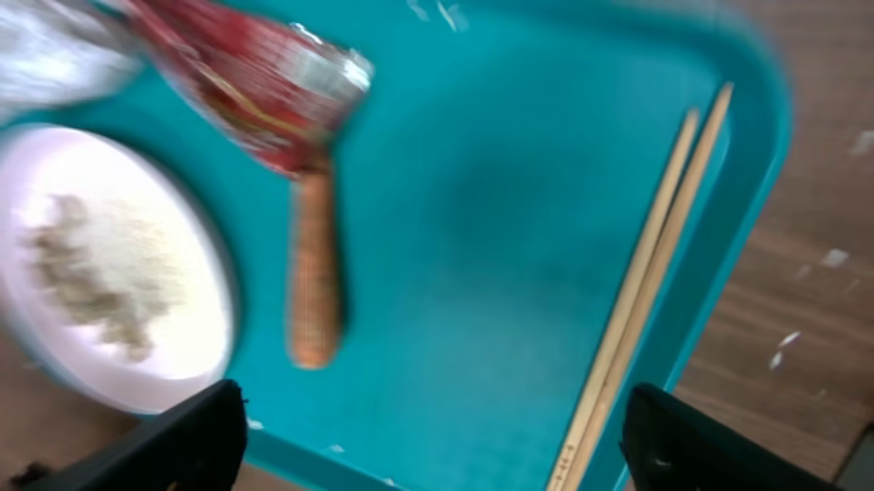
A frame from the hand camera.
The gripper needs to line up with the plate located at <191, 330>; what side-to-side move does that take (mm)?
Left: 152 mm.
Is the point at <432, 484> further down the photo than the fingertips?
Yes.
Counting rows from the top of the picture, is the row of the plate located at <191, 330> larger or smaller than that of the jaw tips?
Smaller.
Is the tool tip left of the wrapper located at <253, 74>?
No.
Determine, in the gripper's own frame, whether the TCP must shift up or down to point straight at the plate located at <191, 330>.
Down.
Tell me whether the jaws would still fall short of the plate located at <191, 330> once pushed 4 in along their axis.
Yes.
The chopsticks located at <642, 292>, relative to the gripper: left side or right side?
Right.
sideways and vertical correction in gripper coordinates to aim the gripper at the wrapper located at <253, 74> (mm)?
Left: 84 mm and up: 58 mm.
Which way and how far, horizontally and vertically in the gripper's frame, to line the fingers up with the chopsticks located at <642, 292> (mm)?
Right: 93 mm and down: 31 mm.
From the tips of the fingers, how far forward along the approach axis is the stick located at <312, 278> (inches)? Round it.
Around 5 in.
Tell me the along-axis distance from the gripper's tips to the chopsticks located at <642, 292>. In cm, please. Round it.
Around 10 cm.
